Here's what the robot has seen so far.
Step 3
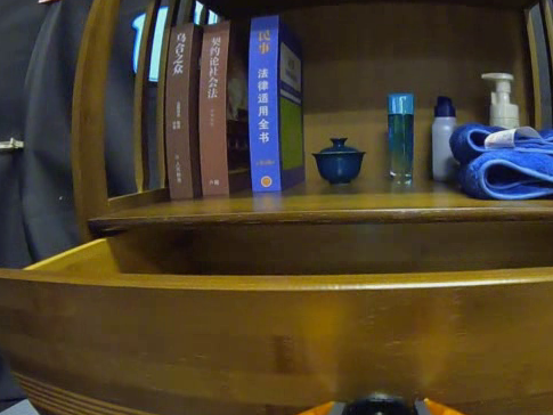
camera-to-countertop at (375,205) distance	10.7 inches
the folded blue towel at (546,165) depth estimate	9.8 inches
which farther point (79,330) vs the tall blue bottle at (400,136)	The tall blue bottle at (400,136)
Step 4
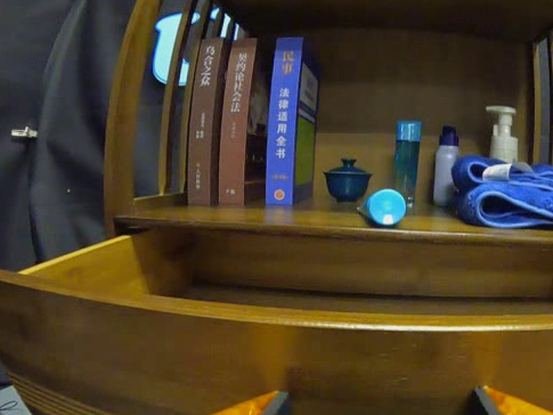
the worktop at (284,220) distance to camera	13.1 inches
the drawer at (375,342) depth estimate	5.0 inches
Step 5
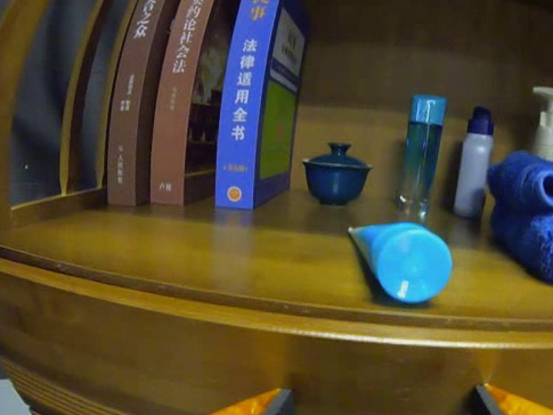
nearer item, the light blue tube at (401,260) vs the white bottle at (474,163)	The light blue tube
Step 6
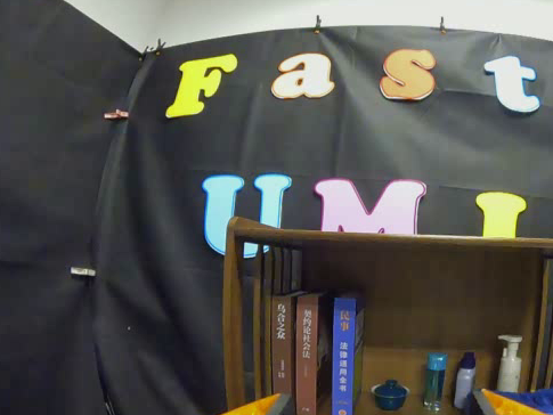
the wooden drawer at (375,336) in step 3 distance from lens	5.0 inches
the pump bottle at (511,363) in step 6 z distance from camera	21.0 inches
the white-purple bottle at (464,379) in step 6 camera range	22.3 inches
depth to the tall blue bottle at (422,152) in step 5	13.8 inches
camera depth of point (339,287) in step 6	30.5 inches
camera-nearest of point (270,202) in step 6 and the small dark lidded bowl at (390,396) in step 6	The small dark lidded bowl at (390,396) in step 6
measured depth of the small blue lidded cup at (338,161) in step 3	18.7 inches
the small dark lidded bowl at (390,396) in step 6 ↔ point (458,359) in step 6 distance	7.5 inches
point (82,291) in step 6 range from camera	48.6 inches
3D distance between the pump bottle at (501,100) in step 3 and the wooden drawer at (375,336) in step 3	18.3 inches
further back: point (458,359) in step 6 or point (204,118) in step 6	Point (204,118) in step 6
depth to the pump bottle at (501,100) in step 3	16.9 inches
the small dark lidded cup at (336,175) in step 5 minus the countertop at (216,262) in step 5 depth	6.4 inches
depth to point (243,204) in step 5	13.4 inches
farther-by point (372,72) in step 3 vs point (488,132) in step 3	10.3 inches
